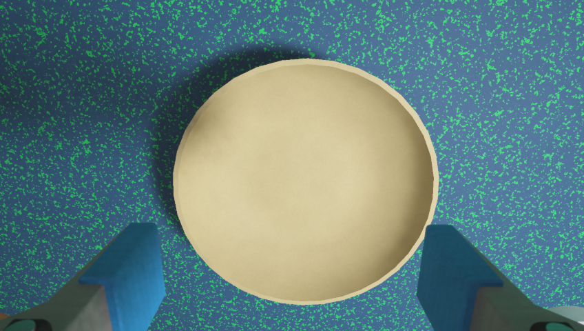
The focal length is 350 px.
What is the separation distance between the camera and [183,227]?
0.731 feet

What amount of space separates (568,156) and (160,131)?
280mm

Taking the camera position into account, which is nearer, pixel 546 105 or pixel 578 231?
pixel 546 105

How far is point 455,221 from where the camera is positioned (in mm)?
258

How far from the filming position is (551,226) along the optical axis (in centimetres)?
25.8

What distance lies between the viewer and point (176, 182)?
0.213 meters

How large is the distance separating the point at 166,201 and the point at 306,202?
0.102 metres

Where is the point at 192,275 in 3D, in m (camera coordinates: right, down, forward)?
(-0.079, 0.087, 0.278)

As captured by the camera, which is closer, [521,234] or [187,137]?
[187,137]

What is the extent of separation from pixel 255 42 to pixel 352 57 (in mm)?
63

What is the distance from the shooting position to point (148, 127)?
24.0cm

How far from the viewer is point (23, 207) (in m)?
0.262

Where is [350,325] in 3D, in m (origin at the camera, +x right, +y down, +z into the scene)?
(0.048, 0.132, 0.291)

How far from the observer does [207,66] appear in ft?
0.744

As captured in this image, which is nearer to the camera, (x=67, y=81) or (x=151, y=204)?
(x=67, y=81)

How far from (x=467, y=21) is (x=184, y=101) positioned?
0.186 meters

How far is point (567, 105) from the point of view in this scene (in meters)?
0.230

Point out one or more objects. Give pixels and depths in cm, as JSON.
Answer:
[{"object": "bowl", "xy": [306, 181], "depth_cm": 24.6}]
